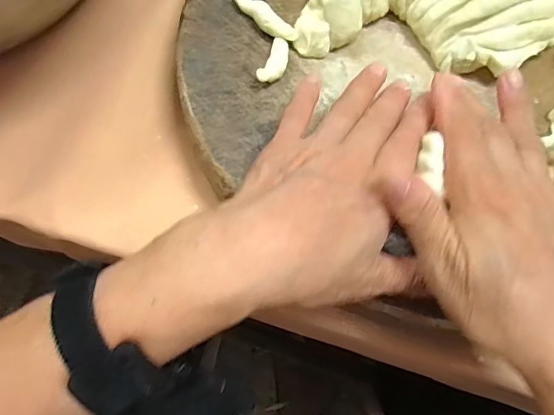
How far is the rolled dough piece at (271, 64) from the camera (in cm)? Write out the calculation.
Opposite edges: (285, 39), (262, 83)
Actual span ≈ 3.0 cm
Span in the image = √((285 − 262)² + (83 − 39)²) = 50 px
Focal length ≈ 490 px
Distance from the camera = focal length × actual span / span in the image = 490 × 3.0 / 50 = 29.4 cm
